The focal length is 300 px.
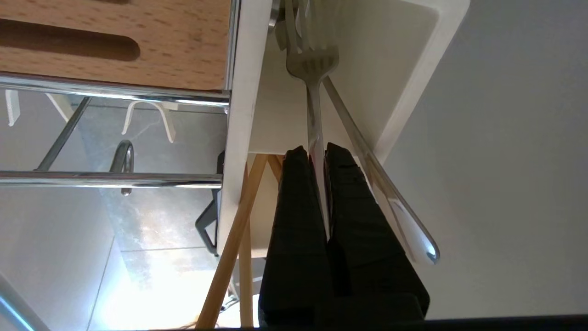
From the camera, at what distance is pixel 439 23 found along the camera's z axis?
0.134 m

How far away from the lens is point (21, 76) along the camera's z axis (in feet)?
0.370

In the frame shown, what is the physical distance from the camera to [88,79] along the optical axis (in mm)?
120

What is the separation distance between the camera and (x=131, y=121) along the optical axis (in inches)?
29.23

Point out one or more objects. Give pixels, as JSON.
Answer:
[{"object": "white utensil cup", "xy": [413, 69]}, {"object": "wooden chopsticks", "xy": [232, 243]}, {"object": "wooden slotted strip", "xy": [160, 28]}, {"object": "silver fork", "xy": [313, 99]}]
